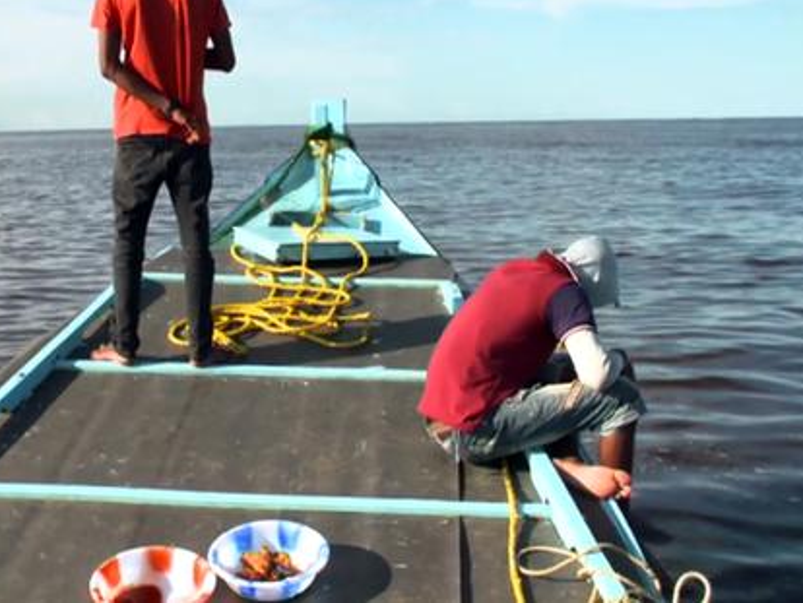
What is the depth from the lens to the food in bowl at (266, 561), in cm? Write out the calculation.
Edges: (238, 568), (299, 568)
Physical span across the view ~ 18.5 cm
Span in pixels = 299 - 238 = 61 px
Focal length ~ 880 px
Distance = focal length * physical span / span in pixels = 880 * 18.5 / 61 = 266.9 cm
